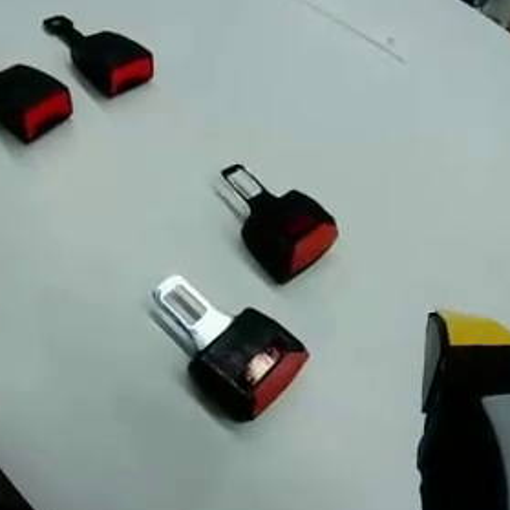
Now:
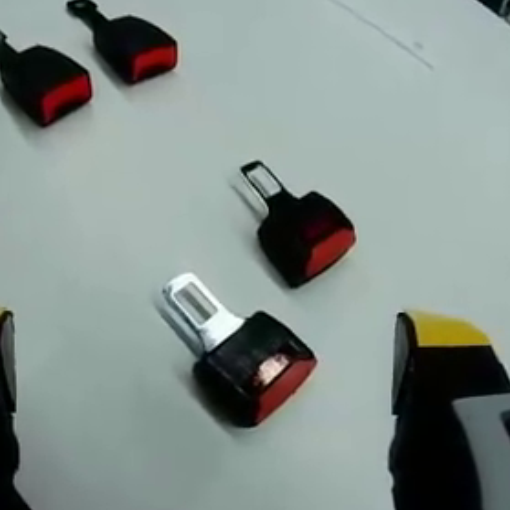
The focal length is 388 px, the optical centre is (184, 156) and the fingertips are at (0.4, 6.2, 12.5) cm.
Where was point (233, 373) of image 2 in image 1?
[226, 369]
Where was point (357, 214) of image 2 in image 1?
[338, 210]
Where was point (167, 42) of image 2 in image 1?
[143, 55]
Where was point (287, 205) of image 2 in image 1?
[269, 205]
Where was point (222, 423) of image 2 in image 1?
[219, 419]
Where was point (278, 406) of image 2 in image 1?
[273, 400]
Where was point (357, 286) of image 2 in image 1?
[343, 278]
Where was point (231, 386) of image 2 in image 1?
[226, 382]
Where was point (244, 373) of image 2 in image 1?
[237, 369]
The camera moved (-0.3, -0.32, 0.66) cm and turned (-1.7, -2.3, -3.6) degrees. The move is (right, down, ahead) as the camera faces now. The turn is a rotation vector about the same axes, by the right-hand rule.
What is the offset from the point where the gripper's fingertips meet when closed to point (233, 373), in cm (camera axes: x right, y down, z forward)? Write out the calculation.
In image 1: (226, 369)
Lens distortion: too large to triangulate
Estimated depth ~ 16.3 cm
Right of the camera ~ 2.3 cm
Down from the camera ~ 10.4 cm
Offset = (right, down, depth) - fingertips = (2.3, 10.4, 16.3) - (0.4, 6.2, 12.5) = (1.9, 4.2, 3.8) cm
If I closed now, would that point be between the fingertips? no
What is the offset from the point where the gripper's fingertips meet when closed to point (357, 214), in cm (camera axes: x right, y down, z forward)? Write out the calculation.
In image 1: (338, 210)
Lens distortion: too large to triangulate
Estimated depth ~ 27.4 cm
Right of the camera ~ 13.2 cm
Down from the camera ~ 4.5 cm
Offset = (right, down, depth) - fingertips = (13.2, 4.5, 27.4) - (0.4, 6.2, 12.5) = (12.8, -1.7, 14.9) cm
If I closed now, would that point be between the fingertips? no
